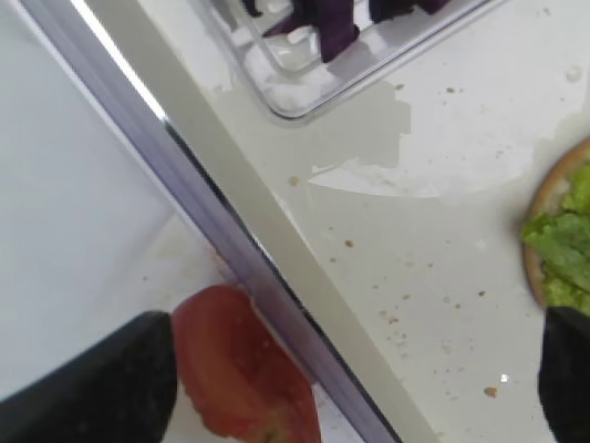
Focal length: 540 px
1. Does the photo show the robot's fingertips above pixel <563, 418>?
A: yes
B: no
A
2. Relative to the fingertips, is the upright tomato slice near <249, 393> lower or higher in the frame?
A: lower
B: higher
A
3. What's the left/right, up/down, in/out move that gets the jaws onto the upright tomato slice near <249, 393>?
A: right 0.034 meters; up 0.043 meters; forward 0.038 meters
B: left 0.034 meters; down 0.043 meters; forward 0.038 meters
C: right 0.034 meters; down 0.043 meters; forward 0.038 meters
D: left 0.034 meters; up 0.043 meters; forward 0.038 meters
B
